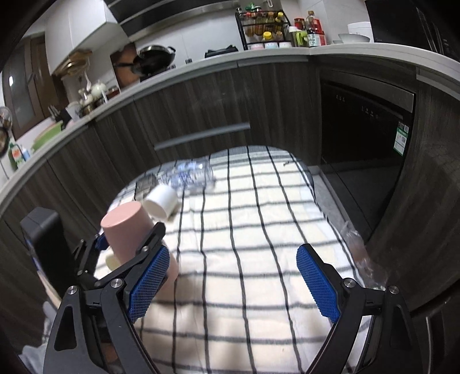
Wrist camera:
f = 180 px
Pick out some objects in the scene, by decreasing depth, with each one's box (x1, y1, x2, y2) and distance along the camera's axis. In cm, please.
1. black wok: [113, 45, 176, 76], 75.7 cm
2. black built-in oven: [321, 71, 415, 242], 42.9 cm
3. clear plastic bag: [158, 159, 214, 191], 39.7 cm
4. clear plastic bag: [340, 221, 388, 290], 39.6 cm
5. white cup: [142, 184, 178, 222], 35.0 cm

